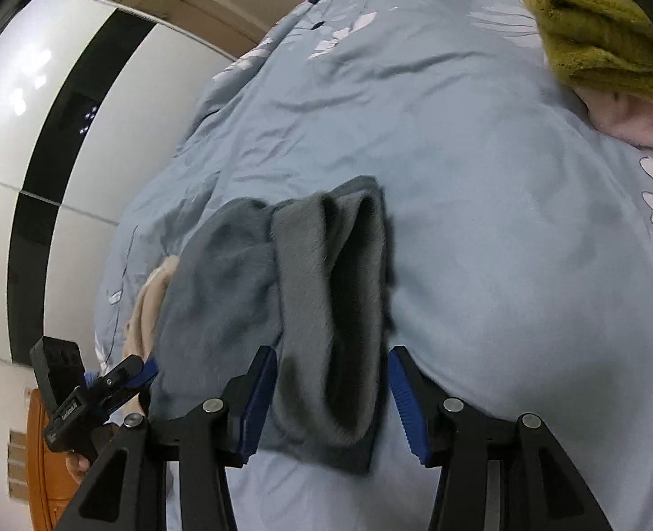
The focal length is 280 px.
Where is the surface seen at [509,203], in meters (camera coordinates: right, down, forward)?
(0.086, -0.030, 0.107)

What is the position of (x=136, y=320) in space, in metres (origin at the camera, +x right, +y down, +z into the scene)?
(-0.328, 0.090, 0.386)

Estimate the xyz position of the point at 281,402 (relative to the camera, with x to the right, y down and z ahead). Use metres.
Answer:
(-0.022, 0.066, 0.121)

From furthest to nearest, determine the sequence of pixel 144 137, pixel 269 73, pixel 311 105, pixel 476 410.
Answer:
1. pixel 144 137
2. pixel 269 73
3. pixel 311 105
4. pixel 476 410

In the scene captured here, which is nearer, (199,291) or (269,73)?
(199,291)

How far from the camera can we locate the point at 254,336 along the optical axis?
0.15 metres

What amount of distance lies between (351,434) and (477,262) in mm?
96

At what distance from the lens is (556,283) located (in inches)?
3.22

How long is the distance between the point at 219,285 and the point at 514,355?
0.17 meters

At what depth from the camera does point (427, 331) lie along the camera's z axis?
0.388ft

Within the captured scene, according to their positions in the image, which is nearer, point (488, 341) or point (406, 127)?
point (488, 341)

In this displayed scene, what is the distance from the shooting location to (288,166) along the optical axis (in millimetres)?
288

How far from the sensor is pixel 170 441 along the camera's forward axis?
2.33 inches

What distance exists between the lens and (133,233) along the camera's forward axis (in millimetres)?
537

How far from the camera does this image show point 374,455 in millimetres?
110

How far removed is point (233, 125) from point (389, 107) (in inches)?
20.44

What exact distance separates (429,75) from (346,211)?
0.469ft

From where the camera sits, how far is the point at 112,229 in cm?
108.1

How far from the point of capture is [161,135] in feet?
3.54

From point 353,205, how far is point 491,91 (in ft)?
0.41

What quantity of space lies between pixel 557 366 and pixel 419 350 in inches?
2.52

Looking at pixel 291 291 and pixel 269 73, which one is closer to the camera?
pixel 291 291

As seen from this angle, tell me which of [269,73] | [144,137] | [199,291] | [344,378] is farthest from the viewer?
[144,137]
